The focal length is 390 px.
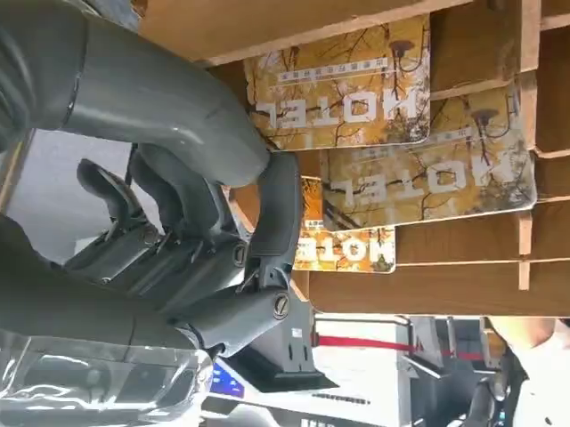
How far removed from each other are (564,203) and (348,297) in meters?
0.09

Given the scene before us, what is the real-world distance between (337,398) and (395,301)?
5631mm

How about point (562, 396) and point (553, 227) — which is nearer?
point (553, 227)

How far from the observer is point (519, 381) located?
160.7 centimetres

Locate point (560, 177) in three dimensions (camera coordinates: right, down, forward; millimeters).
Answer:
(83, -11, 122)

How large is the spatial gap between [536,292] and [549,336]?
0.59 m

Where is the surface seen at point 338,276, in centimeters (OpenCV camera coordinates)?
(2.6, 3.1, 19.4)

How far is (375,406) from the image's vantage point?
16.573ft

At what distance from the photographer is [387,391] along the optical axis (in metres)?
5.06

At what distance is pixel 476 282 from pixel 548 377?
64.1 centimetres

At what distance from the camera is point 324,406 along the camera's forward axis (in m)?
5.21

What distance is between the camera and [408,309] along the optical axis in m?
0.17

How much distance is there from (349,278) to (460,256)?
0.182 feet

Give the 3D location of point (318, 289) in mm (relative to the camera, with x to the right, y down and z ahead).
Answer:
(16, 38, 195)

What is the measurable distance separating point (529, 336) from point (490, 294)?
56.2 cm

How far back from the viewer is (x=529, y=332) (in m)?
0.61

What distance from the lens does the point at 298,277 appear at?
19.2cm

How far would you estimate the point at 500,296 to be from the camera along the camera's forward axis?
0.16 meters

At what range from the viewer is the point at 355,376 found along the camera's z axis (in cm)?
521.6

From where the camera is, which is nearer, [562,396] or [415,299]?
[415,299]
